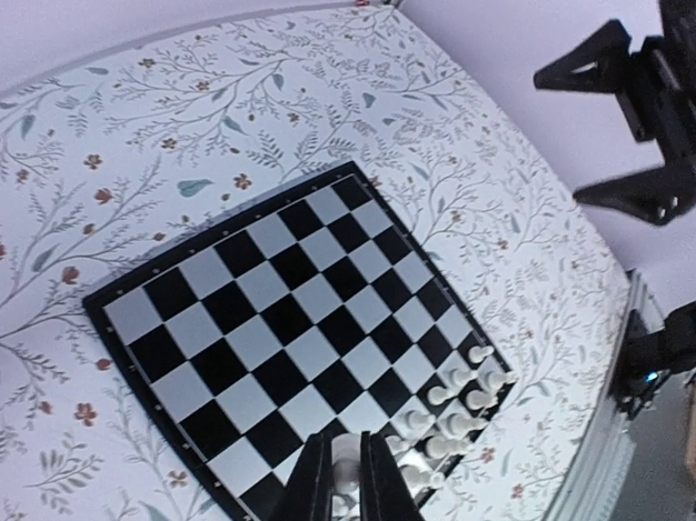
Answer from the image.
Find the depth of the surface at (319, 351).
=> 0.281 meters
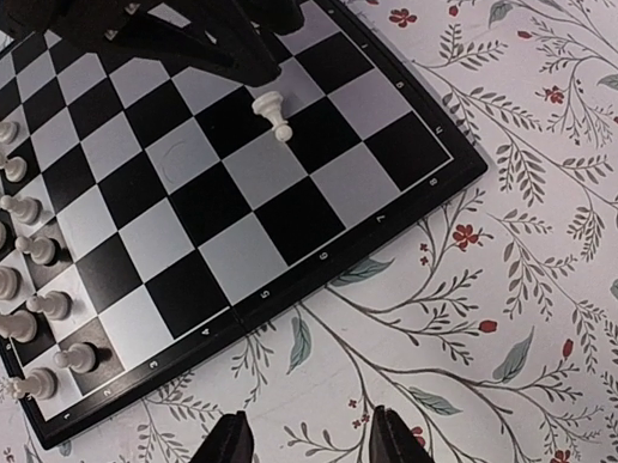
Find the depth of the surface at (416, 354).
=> 0.188 meters
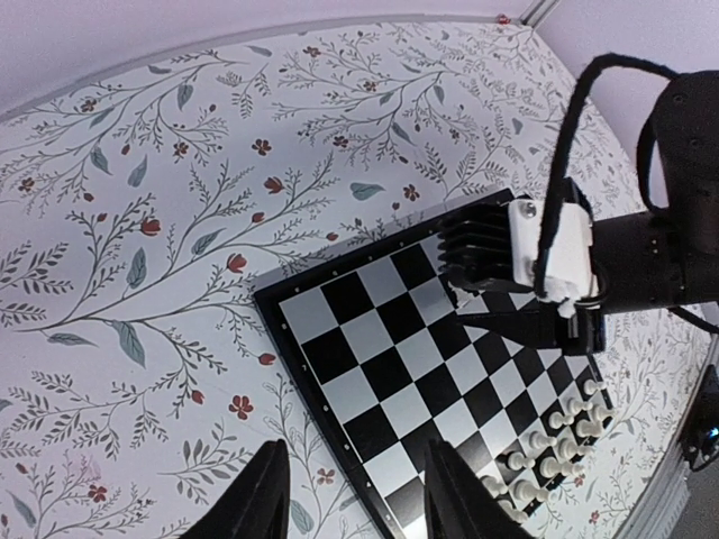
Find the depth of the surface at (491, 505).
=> 0.062 meters
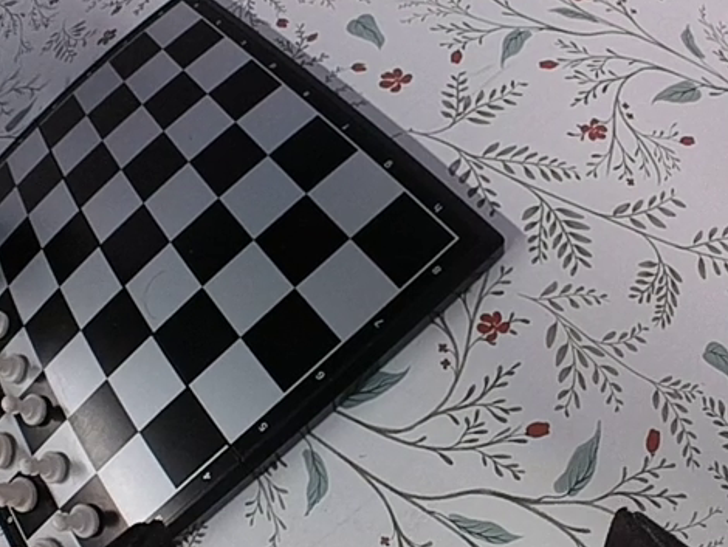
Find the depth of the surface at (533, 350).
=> 0.211 meters
